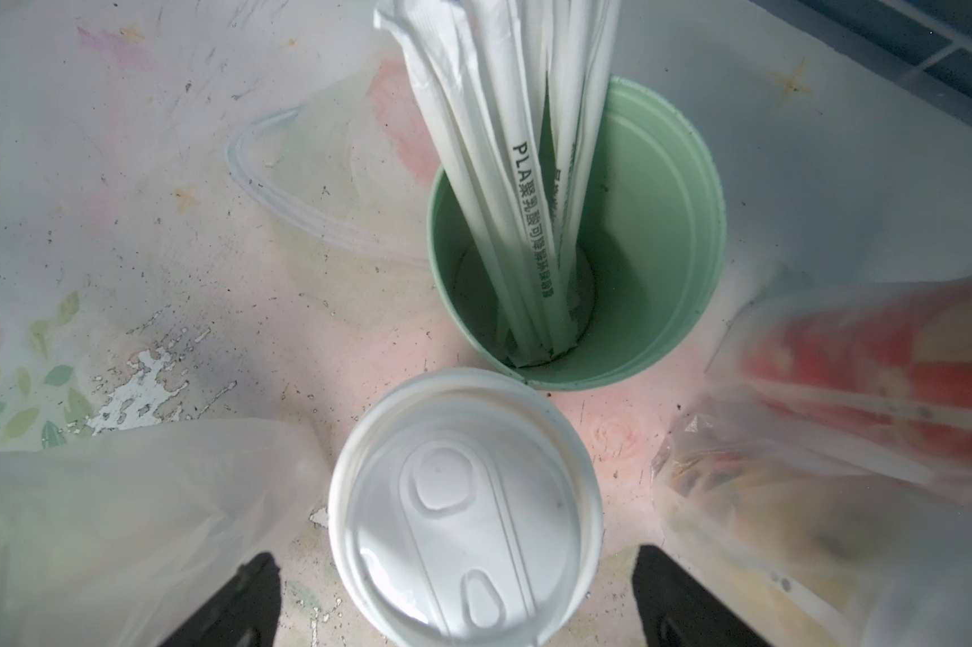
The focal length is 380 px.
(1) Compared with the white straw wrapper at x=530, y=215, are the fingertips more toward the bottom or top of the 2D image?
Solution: Bottom.
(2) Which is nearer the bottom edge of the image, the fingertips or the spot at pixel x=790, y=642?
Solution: The spot at pixel x=790, y=642.
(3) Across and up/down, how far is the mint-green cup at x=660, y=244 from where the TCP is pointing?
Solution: Right 9.6 cm and up 5.1 cm.
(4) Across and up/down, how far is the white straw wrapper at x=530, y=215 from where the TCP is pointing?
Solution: Right 3.4 cm and up 6.3 cm.
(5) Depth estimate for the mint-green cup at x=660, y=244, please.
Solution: 17.3 cm.
